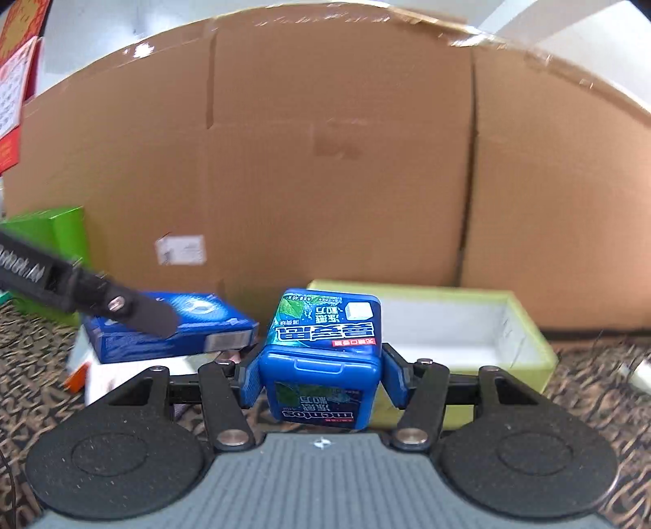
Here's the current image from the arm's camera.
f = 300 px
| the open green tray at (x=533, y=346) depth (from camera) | 10.5 inches |
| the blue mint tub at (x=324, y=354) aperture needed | 1.8 inches |
